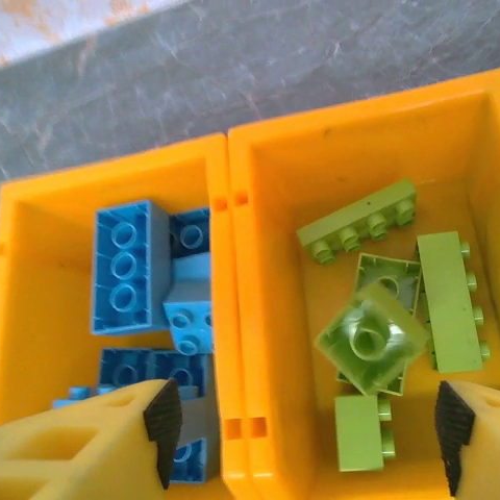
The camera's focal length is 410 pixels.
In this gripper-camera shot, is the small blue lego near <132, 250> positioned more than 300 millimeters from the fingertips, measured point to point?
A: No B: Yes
A
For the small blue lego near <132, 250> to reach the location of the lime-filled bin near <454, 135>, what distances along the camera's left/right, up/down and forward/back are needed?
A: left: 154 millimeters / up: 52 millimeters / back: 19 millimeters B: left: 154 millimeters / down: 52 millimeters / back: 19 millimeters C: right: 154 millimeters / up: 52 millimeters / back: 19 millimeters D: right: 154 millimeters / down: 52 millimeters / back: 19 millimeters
C
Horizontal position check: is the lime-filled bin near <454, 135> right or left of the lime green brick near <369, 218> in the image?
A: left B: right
B
